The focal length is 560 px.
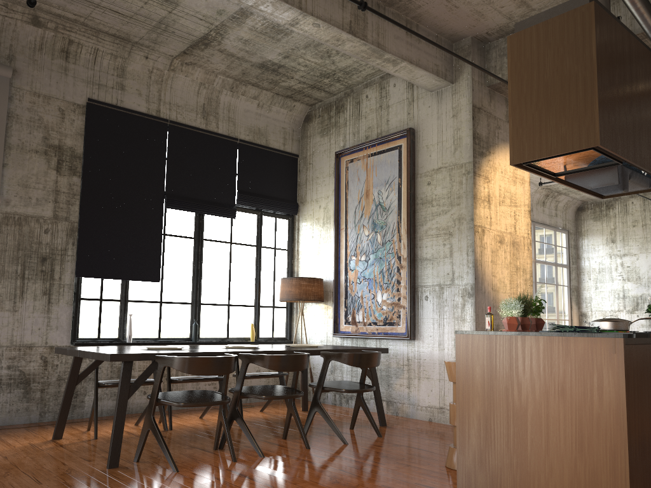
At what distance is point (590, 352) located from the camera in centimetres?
363

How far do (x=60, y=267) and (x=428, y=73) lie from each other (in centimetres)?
557

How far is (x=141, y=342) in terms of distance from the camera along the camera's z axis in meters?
8.22

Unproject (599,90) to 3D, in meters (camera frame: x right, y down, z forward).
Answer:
(1.86, -1.17, 3.83)

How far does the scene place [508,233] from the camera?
8.02 metres

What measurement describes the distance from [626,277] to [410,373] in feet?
37.5

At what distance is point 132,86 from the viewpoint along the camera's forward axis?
8349 mm

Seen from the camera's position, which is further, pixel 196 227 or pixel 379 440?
pixel 196 227

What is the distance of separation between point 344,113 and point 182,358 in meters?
5.92

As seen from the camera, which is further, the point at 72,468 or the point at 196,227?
the point at 196,227

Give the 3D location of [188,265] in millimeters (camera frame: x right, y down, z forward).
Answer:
(-2152, 59, 8851)

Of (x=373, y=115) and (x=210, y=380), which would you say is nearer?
(x=210, y=380)

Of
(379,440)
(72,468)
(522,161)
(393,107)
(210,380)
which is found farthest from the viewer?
(393,107)

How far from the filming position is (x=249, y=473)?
4872 millimetres

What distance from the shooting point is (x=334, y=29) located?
6.48 meters

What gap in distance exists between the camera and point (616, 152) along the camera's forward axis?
394cm

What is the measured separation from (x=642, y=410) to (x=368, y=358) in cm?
317

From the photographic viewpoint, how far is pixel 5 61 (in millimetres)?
7236

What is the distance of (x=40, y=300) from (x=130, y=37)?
3.83 metres

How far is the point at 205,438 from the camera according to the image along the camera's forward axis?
636 centimetres

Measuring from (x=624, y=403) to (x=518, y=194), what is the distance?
529cm

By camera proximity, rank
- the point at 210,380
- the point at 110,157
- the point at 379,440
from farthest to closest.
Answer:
the point at 110,157 → the point at 210,380 → the point at 379,440

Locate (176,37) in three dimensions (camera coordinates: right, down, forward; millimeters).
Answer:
(-2090, -3148, 7901)
